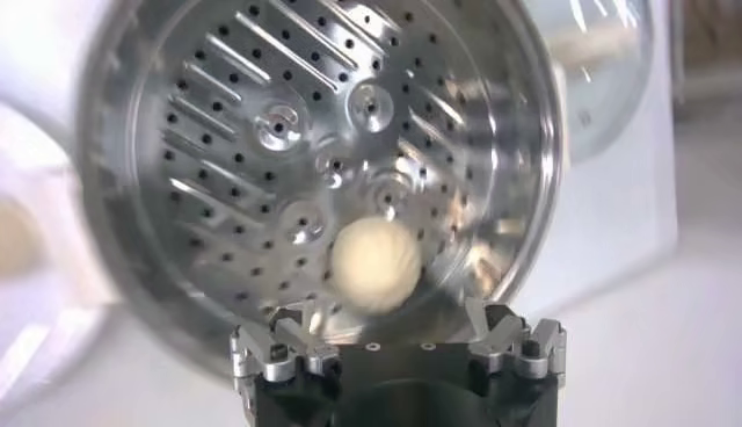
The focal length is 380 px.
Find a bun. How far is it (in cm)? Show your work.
Position in the image: (373, 266)
Opposite edges: (372, 312), (380, 217)
Apparent span = sqrt((380 - 372)^2 + (312 - 217)^2) = 95 px
Physical span ≈ 7.3 cm
Depth = focal length * physical span / apparent span = 380 * 7.3 / 95 = 29.2 cm
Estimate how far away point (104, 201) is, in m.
0.203
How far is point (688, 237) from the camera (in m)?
0.671
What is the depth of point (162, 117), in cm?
25.4
